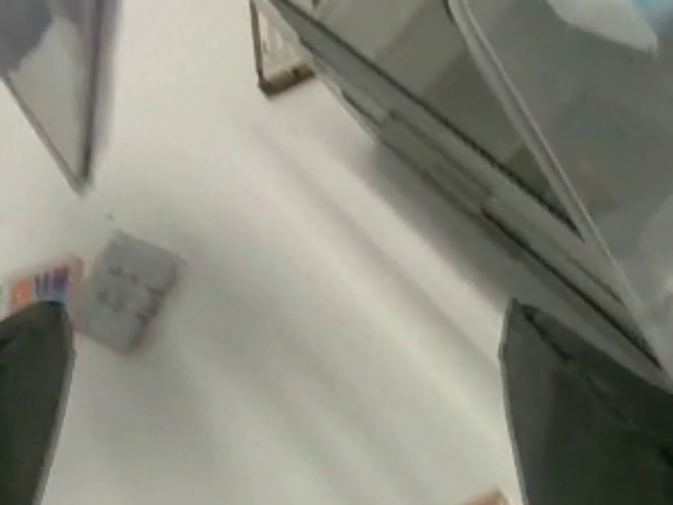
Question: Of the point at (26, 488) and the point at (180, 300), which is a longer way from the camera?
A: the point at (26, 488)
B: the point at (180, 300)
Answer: B

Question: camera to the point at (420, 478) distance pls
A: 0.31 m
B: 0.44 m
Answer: B

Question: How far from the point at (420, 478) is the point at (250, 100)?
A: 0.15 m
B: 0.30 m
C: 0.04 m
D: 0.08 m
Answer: B

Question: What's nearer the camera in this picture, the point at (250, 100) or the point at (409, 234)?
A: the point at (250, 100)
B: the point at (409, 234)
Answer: B

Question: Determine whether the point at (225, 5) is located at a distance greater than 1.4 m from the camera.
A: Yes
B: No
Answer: B

